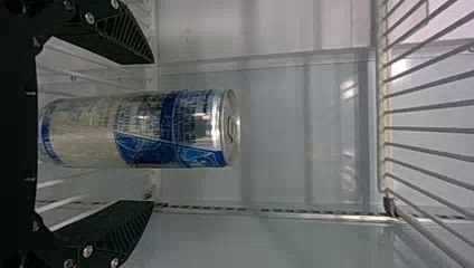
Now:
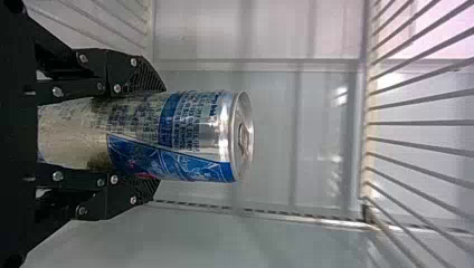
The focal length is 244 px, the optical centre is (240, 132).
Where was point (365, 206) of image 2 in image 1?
[387, 198]
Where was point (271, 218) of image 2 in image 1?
[289, 217]
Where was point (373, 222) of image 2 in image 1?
[398, 215]
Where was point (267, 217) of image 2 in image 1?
[285, 216]
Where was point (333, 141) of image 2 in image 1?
[348, 133]
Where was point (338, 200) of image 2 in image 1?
[357, 195]
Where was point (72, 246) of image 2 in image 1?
hidden
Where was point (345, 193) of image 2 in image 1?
[365, 187]
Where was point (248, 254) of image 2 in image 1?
[269, 255]
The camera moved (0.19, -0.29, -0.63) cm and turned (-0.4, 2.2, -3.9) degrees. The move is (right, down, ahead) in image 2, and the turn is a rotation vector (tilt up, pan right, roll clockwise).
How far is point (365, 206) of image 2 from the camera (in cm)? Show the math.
In image 1: (387, 198)
Lens distortion: small
Without the rotation = (387, 198) rotated by (0.4, -2.2, 3.9) degrees = (370, 204)
Disparity in x = 370 - 365 = 5 px, too small to triangulate
Depth by eye ≈ 27.2 cm
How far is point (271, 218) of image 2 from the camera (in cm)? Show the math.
In image 1: (289, 217)
Lens distortion: small
Without the rotation = (289, 217) rotated by (0.4, -2.2, 3.9) degrees = (273, 217)
Disparity in x = 273 - 271 = 2 px, too small to triangulate
Depth by eye ≈ 27.8 cm
